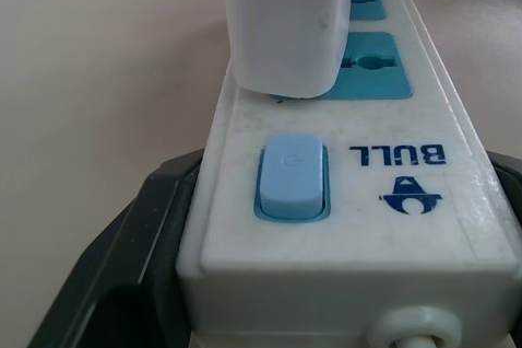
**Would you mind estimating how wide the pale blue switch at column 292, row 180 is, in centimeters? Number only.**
1.1

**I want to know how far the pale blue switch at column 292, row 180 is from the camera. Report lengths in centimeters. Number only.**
7.3

